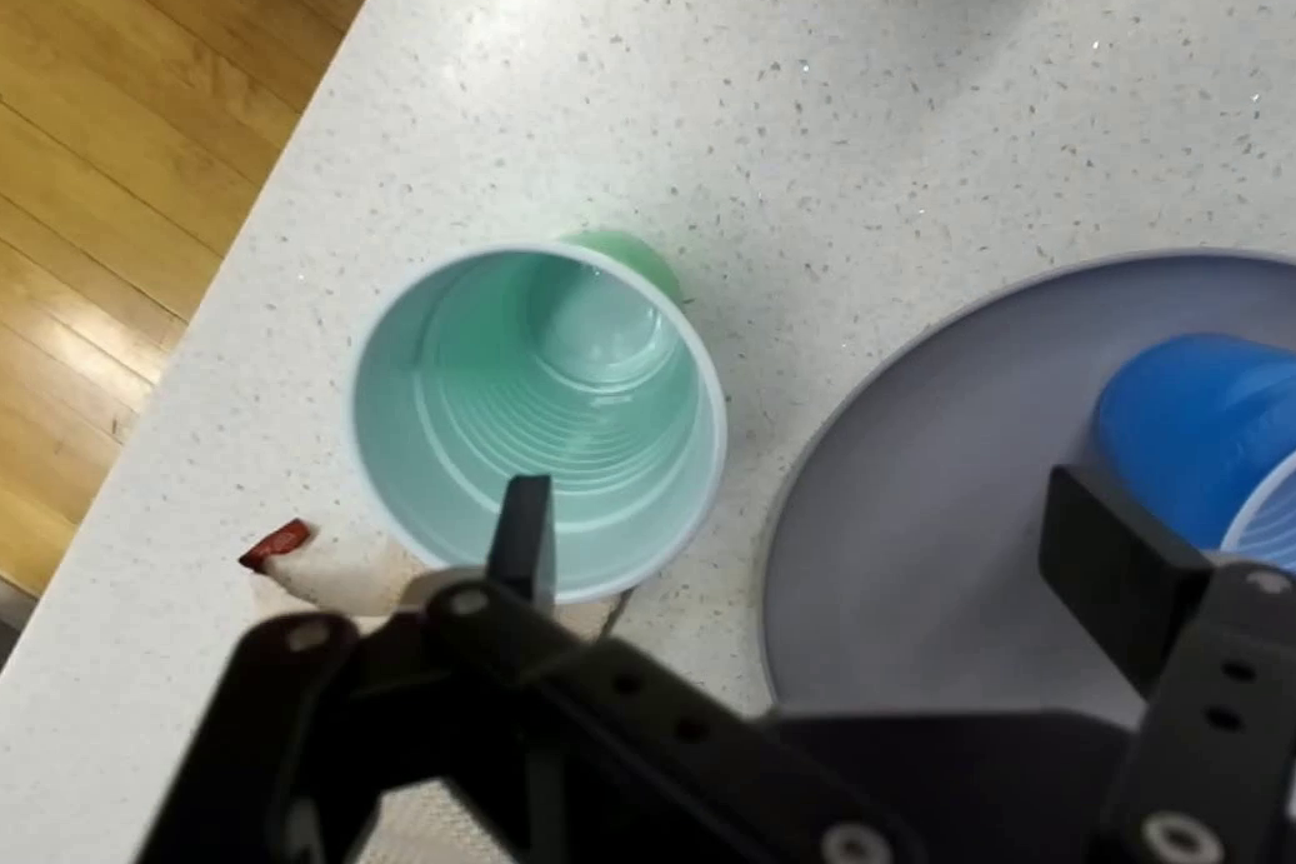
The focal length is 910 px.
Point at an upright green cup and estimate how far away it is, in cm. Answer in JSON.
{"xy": [559, 364], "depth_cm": 33.2}
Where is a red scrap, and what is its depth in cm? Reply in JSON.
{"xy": [275, 544], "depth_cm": 36.2}
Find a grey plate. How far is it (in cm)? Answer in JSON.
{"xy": [920, 563], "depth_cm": 34.2}
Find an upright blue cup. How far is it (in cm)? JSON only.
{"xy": [1209, 438], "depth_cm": 23.2}
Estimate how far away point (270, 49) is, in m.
1.16
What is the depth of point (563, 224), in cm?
31.6
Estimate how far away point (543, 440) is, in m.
0.29
